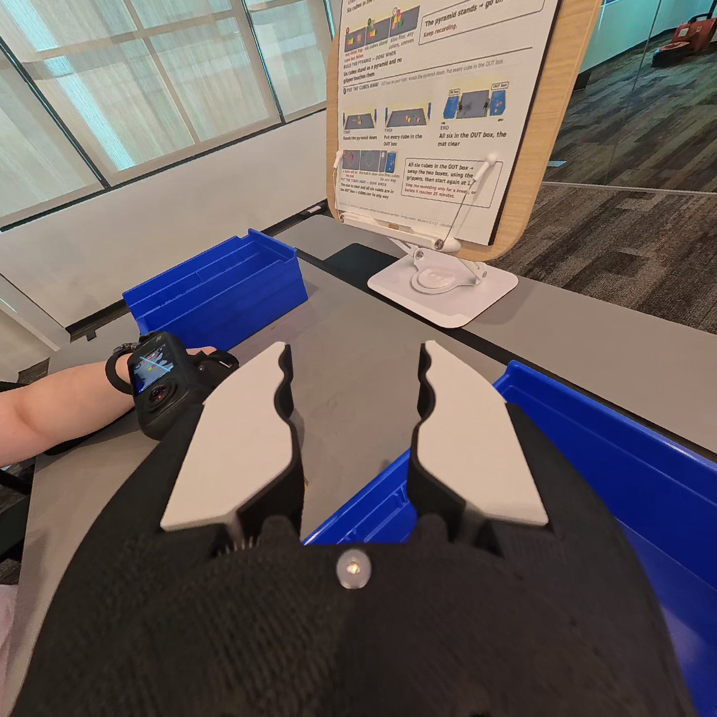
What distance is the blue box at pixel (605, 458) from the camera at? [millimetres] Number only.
228
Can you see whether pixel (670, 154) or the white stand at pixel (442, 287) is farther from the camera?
pixel (670, 154)
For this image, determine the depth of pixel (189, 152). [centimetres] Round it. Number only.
244
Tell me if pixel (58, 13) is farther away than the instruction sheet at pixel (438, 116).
yes
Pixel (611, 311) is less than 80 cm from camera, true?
yes
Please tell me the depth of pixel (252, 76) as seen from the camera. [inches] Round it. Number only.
97
